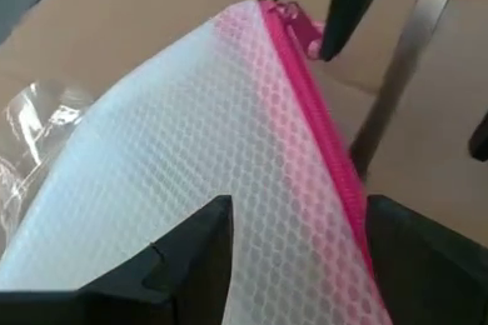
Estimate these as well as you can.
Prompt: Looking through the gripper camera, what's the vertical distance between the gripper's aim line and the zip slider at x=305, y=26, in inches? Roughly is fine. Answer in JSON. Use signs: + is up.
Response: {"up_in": 2}

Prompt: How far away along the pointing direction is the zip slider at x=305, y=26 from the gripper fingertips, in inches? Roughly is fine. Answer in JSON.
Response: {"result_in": 3}

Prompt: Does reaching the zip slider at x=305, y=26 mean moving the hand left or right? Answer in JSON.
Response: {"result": "right"}

